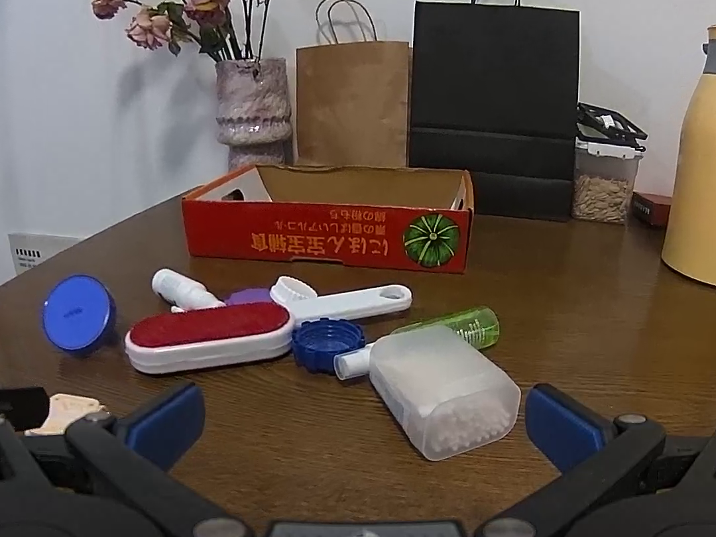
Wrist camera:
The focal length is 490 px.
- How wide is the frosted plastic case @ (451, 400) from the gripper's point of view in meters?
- 0.065 meters
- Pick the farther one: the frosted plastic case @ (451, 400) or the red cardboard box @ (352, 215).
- the red cardboard box
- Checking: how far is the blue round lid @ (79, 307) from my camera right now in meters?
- 0.354 meters
